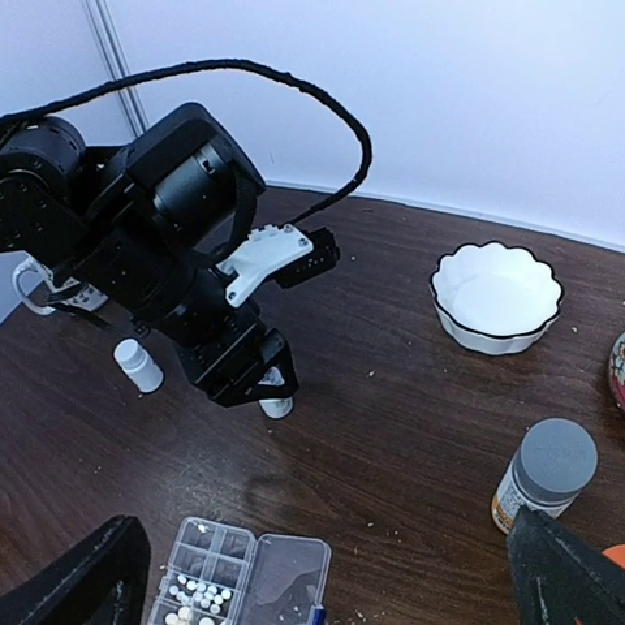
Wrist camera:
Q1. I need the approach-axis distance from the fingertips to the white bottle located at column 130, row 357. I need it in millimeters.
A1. 301 millimeters.

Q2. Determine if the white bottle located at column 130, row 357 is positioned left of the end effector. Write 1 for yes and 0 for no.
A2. 1

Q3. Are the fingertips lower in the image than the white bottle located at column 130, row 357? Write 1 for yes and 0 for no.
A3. 1.

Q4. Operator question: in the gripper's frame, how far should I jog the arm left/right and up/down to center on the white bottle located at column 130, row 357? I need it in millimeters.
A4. Left: 196 millimeters, down: 126 millimeters.

